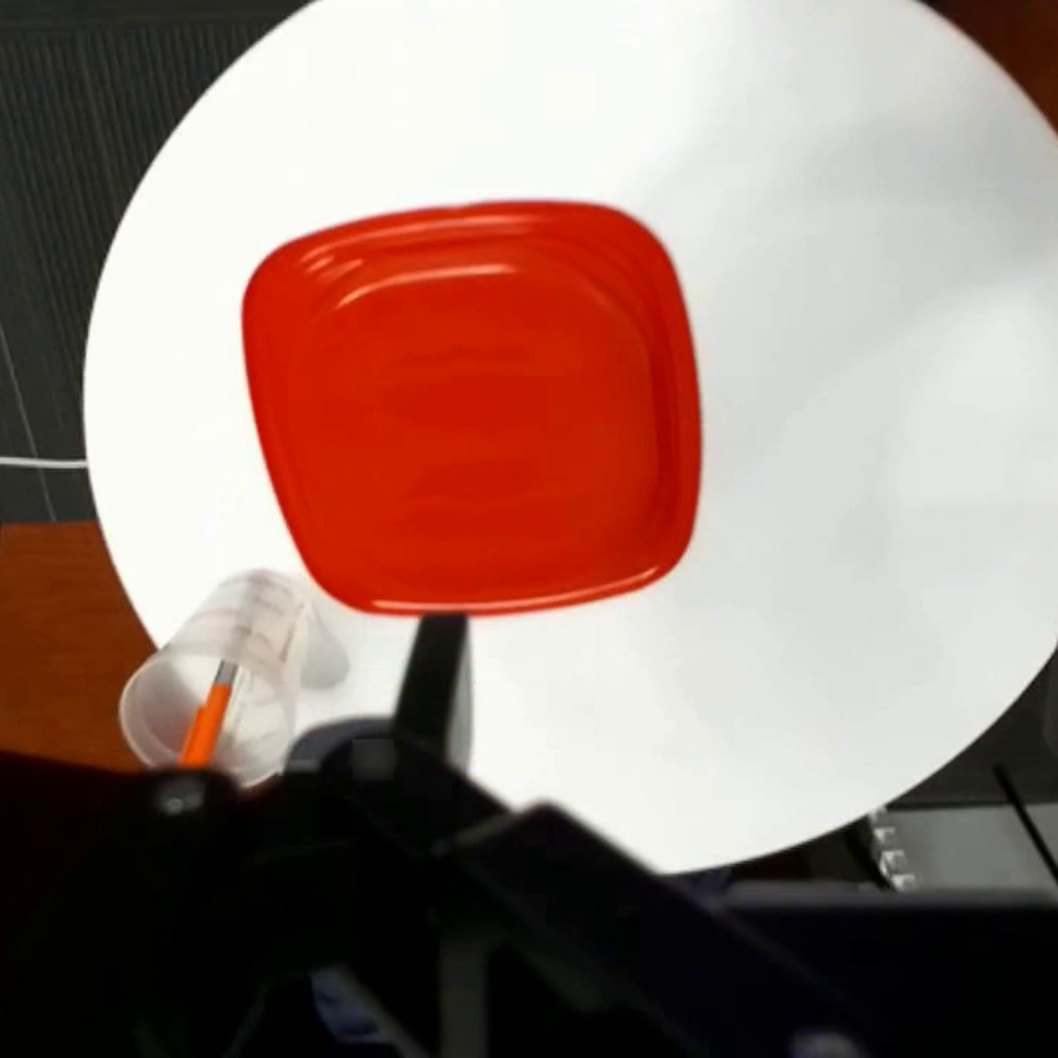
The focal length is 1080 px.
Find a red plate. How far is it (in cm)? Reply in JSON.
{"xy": [470, 365], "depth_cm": 60.1}
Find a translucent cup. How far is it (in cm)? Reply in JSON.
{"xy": [256, 629], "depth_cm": 59.7}
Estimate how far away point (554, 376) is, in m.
0.603
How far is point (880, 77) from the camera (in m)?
0.560
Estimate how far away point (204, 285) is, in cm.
60.2
